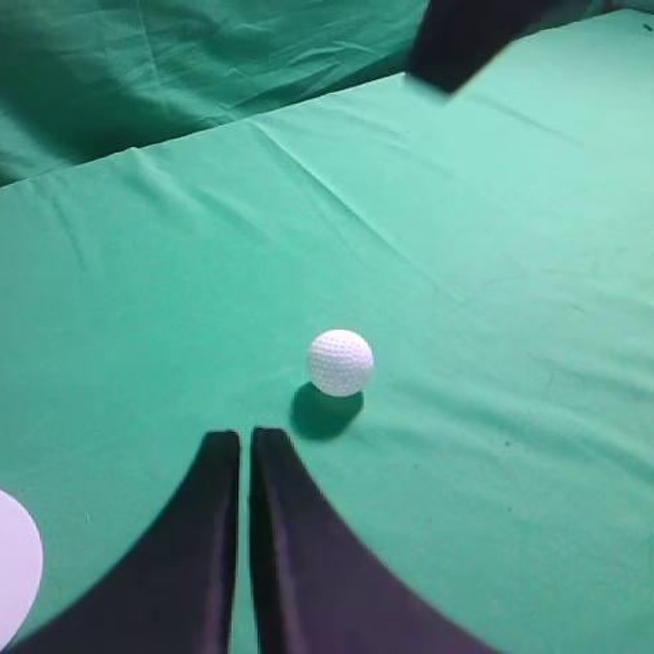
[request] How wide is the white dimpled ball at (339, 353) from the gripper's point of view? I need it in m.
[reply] around 0.038 m
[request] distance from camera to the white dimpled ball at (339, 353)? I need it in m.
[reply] around 0.389 m
